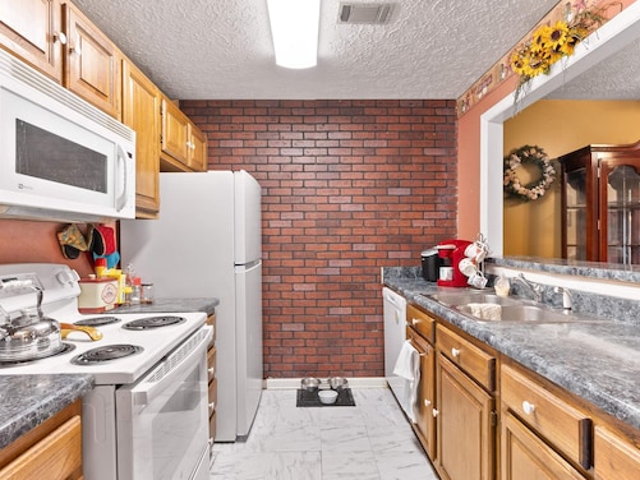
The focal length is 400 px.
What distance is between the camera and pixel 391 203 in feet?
11.0

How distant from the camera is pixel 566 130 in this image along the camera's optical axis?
348 cm

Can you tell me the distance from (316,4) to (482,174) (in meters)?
1.71

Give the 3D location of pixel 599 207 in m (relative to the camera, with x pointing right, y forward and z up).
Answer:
(2.12, 3.05, 0.25)

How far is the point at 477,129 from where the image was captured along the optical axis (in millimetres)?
2980

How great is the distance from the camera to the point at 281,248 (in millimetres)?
3306

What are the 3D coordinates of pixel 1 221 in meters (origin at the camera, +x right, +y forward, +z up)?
(-1.31, 1.64, 0.08)

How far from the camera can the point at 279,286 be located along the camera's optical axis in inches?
130

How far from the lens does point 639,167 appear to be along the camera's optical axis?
3056 mm

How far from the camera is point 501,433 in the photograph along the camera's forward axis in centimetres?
133

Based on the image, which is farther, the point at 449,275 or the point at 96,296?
the point at 449,275

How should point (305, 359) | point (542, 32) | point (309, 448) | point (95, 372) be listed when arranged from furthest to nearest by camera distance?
point (305, 359) → point (309, 448) → point (542, 32) → point (95, 372)

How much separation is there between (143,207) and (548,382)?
6.48 feet

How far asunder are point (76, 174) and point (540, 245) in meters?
3.43

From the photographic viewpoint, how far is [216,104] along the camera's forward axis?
10.8 ft

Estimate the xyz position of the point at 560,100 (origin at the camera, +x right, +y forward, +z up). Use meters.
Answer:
(2.07, 3.47, 1.21)

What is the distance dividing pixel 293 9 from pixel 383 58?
879mm

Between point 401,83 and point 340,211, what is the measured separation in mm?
1078

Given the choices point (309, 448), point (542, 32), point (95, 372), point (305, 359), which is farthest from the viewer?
point (305, 359)

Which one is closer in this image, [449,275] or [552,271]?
[552,271]

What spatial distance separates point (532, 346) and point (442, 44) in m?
1.92

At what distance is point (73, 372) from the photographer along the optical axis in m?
1.06
